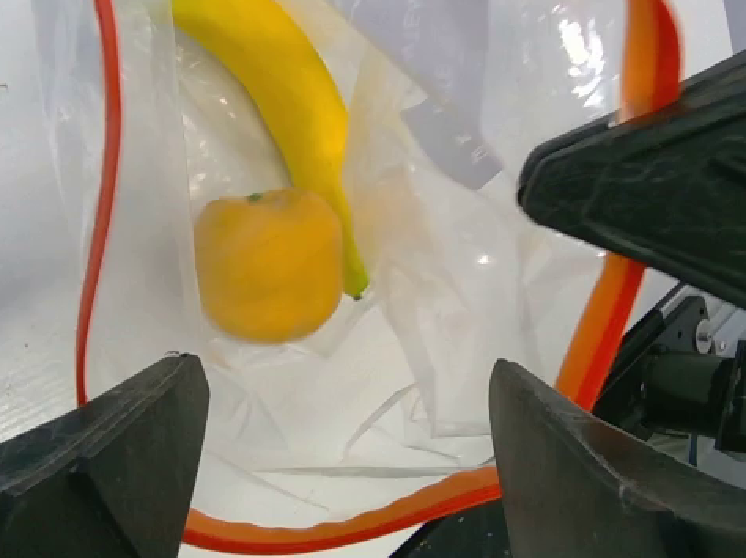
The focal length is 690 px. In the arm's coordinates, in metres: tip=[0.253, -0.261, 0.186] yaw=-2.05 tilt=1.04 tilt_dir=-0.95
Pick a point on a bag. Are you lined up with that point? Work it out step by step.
Bag: at (359, 464)
Going straight down, the gripper lands at: (108, 329)
Error right in the picture ≈ 0.137 m
Error up in the picture ≈ -0.081 m
Picture right, in the arm's axes = (cos(yaw), sin(yaw)) = (cos(-2.05), sin(-2.05)) = (-0.461, -0.887)
Picture up, in the arm's axes = (-sin(yaw), cos(yaw)) = (0.887, -0.461)
Move = error right · picture right + error up · picture up = 0.137 · (-0.461, -0.887) + (-0.081) · (0.887, -0.461) = (-0.135, -0.084) m
New position = tip + move = (0.253, -0.261) + (-0.135, -0.084) = (0.118, -0.345) m
Length of the move = √((-0.135)² + (-0.084)²) = 0.159 m
Lined up (within 0.02 m)? 0.159 ≥ 0.02, so no
